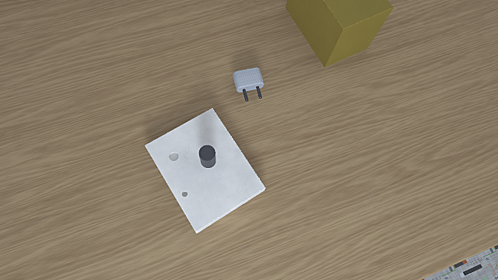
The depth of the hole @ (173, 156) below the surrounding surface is 0.4 centimetres.
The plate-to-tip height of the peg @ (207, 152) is 3.2 centimetres.
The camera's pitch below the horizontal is 70 degrees.
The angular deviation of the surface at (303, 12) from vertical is 0 degrees.
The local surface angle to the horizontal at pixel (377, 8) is 0 degrees.
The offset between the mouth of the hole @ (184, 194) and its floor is 0.4 centimetres.
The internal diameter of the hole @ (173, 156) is 1.2 centimetres.
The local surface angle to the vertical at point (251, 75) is 90 degrees.
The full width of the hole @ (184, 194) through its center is 0.7 centimetres.
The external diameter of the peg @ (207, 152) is 1.9 centimetres.
